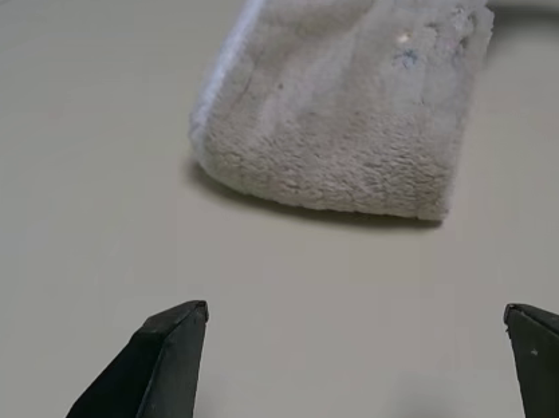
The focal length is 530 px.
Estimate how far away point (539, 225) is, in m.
0.237
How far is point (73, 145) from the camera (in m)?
0.291
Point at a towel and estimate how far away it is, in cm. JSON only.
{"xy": [334, 105], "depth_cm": 23.0}
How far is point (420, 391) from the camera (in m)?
0.180
